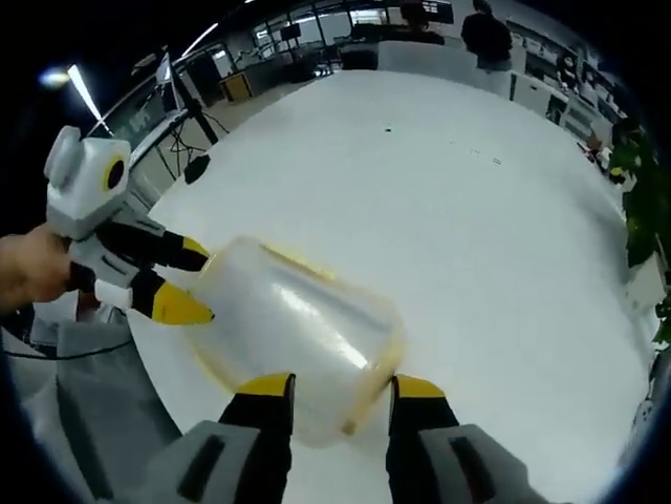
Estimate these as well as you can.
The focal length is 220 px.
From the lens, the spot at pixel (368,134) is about 14 in away.
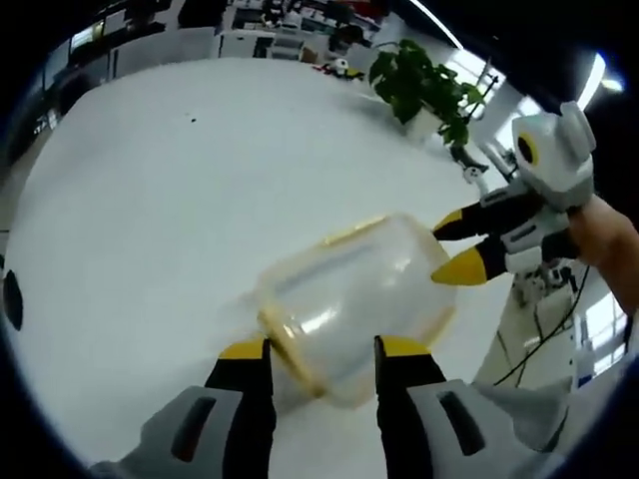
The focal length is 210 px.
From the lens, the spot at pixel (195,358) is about 5 in away.
